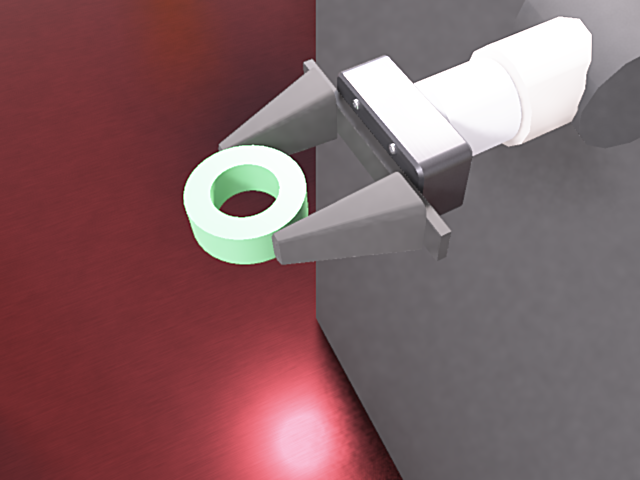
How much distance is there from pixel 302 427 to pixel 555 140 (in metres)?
1.008

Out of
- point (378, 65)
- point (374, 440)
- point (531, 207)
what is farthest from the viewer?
point (374, 440)

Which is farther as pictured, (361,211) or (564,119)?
(564,119)

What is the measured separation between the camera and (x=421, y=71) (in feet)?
2.235

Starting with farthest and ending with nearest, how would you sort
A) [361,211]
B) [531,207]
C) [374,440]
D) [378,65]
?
[374,440] > [531,207] > [378,65] > [361,211]

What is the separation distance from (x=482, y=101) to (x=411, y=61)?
0.388 metres

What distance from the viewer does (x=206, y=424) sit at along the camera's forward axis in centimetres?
139.6

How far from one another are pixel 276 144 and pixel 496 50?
11.8 centimetres

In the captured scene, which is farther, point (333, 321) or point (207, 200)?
point (333, 321)

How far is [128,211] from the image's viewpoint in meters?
1.720

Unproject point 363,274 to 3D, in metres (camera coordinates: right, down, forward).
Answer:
(0.071, 0.056, 1.098)

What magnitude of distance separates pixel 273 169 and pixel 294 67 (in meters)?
1.799

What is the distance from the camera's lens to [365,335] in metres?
1.216

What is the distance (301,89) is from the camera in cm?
33.8

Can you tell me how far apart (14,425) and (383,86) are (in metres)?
1.333

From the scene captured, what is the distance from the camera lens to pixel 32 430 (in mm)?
1387

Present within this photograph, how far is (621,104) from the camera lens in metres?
0.345

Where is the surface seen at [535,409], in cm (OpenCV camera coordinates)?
(22.7, 17.8, 71.3)

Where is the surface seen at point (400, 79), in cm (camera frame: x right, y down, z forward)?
(3.9, -7.8, 32.9)

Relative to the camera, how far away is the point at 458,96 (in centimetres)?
32.2

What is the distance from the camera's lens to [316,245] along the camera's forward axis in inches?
11.71

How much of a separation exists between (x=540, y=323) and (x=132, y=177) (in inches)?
53.78
